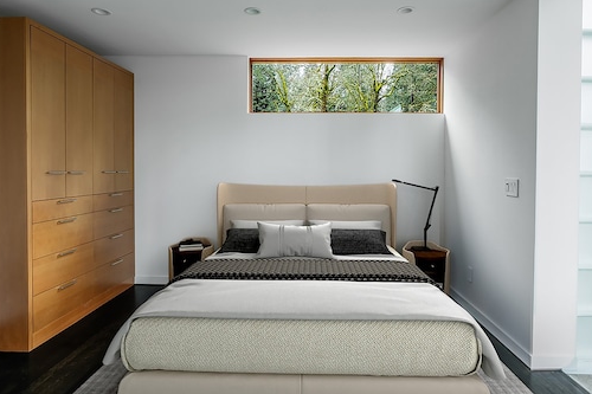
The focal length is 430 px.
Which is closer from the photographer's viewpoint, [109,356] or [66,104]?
[109,356]

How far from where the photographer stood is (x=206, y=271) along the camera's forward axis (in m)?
2.90

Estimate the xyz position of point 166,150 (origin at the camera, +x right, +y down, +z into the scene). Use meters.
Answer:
(-1.37, -0.49, 4.51)

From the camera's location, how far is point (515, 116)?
9.40ft

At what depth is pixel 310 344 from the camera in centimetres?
206

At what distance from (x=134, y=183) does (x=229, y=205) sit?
1.08m

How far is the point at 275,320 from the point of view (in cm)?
212

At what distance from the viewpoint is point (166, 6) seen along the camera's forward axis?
3.05 m

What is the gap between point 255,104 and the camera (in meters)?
4.54

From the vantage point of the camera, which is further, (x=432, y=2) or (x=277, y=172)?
(x=277, y=172)

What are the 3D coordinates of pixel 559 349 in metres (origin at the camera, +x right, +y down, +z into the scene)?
(1.66, 0.96, 2.70)

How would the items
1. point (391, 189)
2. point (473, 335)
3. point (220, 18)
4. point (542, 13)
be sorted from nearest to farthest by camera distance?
point (473, 335) → point (542, 13) → point (220, 18) → point (391, 189)

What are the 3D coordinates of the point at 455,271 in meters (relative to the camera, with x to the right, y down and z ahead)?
(1.57, 0.73, 4.22)

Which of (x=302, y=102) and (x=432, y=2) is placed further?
(x=302, y=102)

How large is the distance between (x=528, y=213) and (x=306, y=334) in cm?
167

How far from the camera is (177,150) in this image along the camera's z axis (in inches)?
177

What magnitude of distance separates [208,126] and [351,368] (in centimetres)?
311

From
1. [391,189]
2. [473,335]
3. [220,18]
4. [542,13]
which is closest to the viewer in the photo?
[473,335]

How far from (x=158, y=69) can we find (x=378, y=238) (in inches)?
112

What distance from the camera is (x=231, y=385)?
2.07m

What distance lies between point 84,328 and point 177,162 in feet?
5.93

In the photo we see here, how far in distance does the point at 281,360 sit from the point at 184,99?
320cm

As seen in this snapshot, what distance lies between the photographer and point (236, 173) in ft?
14.7
